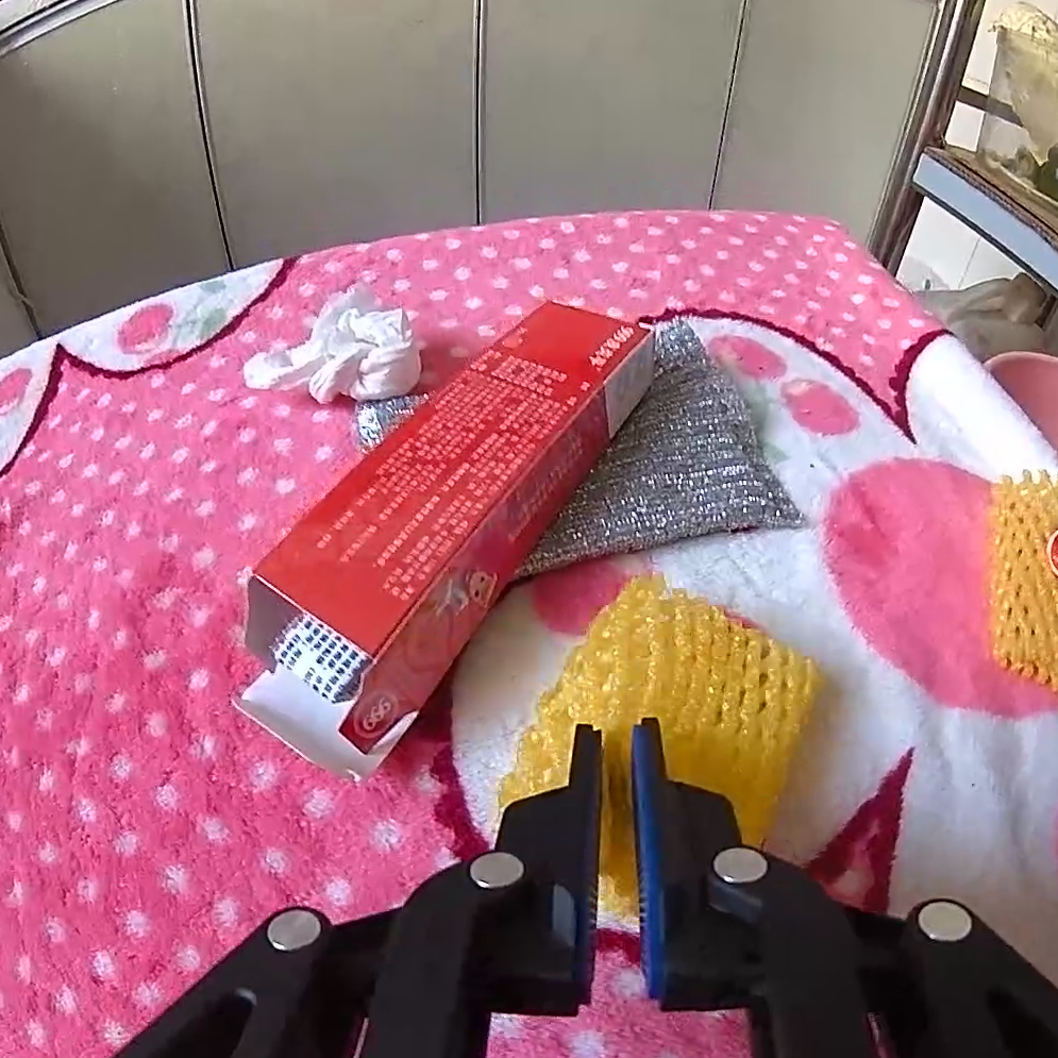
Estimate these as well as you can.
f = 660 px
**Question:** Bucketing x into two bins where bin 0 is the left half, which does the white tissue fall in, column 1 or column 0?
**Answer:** column 0

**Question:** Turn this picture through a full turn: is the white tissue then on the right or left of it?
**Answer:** left

